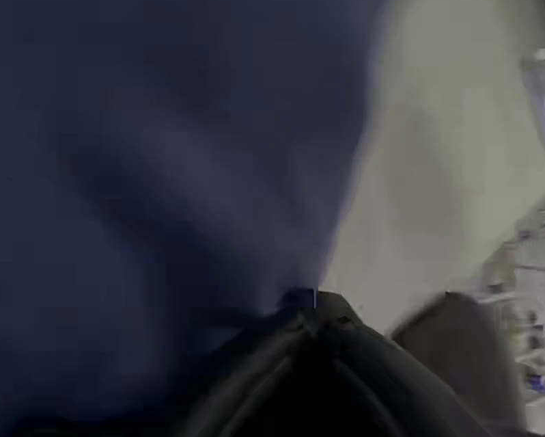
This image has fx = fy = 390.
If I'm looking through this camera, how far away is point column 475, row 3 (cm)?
37.7 cm.
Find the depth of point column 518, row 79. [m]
0.453 m.
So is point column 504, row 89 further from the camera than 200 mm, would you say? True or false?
True.
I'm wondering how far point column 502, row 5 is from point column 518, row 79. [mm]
143 mm.
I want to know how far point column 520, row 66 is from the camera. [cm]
47.5 cm.
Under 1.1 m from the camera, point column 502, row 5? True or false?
True.
